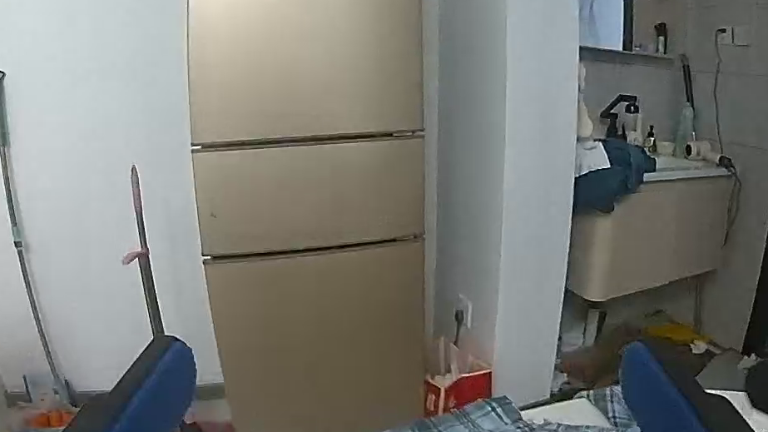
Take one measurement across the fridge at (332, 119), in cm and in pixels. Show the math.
Actual size ~ 51.7 cm
Endpoints: (191, 122), (422, 118)
Size in the image = sqrt((422 - 191)**2 + (122 - 118)**2) = 231 px
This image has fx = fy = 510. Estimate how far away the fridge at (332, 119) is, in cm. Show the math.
Depth = focal length * actual size / size in the image = 510 * 51.7 / 231 = 114.1 cm
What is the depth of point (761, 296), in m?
1.768
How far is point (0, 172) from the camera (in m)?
1.260
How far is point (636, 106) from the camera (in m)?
1.739
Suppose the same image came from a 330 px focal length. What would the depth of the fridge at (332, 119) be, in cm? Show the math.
Depth = focal length * actual size / size in the image = 330 * 51.7 / 231 = 73.9 cm
